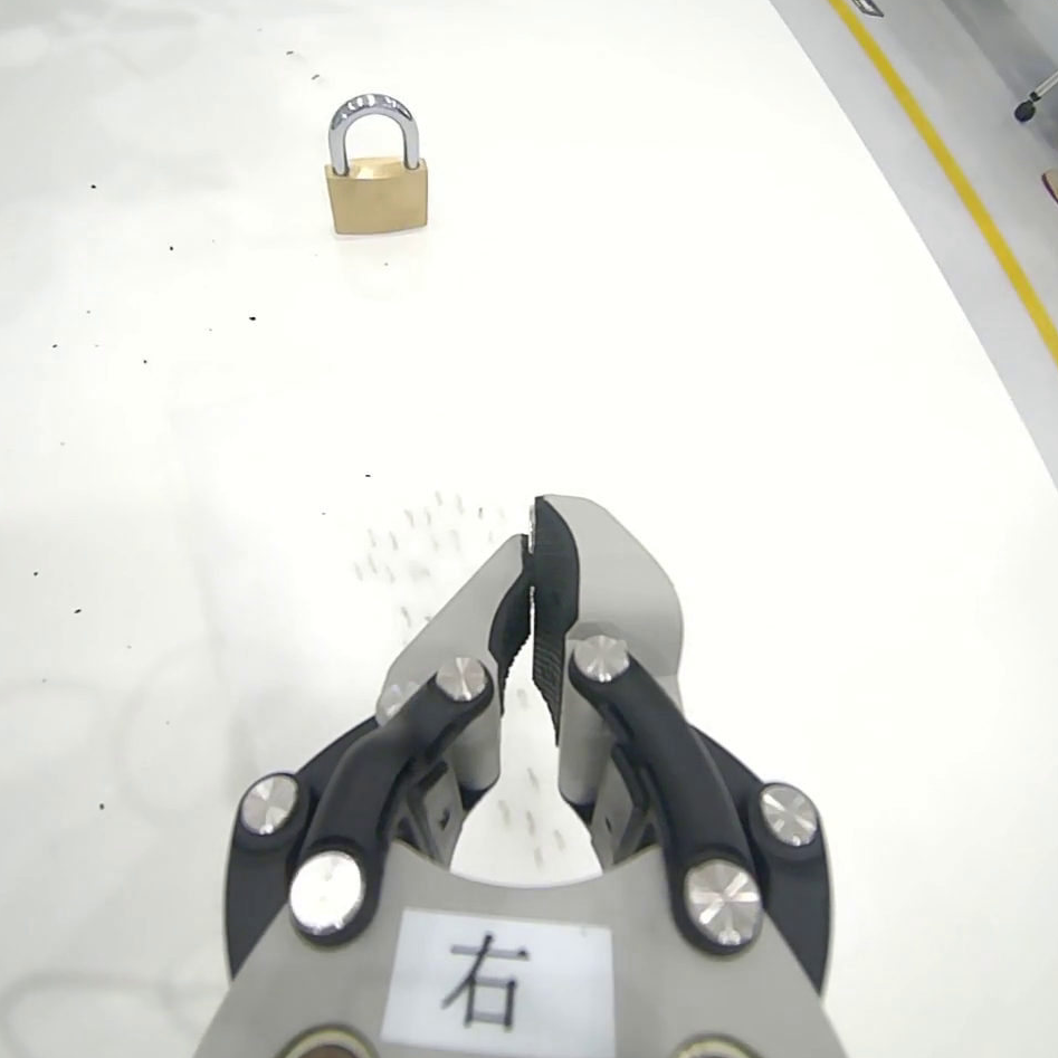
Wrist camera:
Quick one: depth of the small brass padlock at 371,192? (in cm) 23.2cm from the camera.
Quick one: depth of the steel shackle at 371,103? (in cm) 19.6cm from the camera.
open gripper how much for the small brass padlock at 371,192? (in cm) Roughly 4.2cm.
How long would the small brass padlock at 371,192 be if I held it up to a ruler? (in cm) Around 6.0cm long.
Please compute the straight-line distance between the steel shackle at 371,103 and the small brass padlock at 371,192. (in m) Around 0.039m, point to point.
